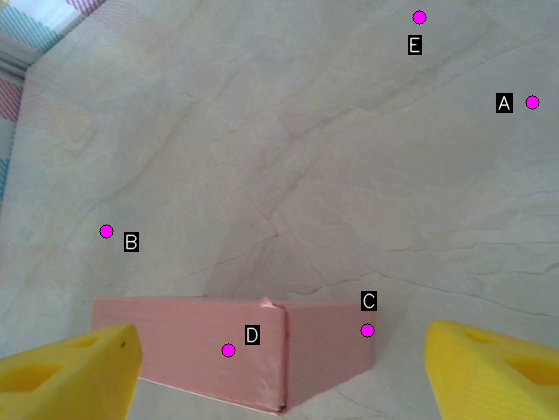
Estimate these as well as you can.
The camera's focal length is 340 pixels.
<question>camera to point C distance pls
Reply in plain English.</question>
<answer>That's 8.3 inches.</answer>
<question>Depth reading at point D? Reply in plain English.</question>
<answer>The depth is 5.9 inches.</answer>
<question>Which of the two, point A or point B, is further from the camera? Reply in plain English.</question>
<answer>Point B is further.</answer>
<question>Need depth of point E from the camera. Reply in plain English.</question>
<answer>It's 9.5 inches away.</answer>
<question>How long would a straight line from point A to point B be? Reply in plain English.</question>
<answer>That's roughly 16.8 inches.</answer>
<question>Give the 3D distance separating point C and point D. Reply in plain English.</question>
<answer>Looks like 3.9 inches.</answer>
